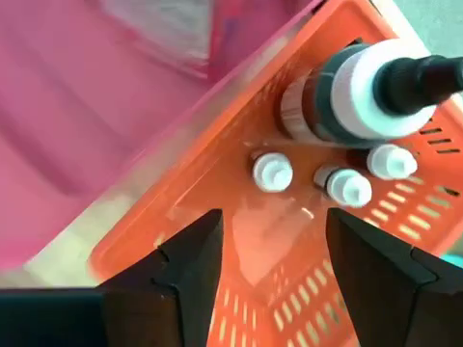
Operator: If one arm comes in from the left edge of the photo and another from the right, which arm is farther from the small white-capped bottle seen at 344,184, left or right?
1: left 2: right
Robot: 1
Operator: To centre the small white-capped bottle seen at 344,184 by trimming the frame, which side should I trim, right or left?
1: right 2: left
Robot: 2
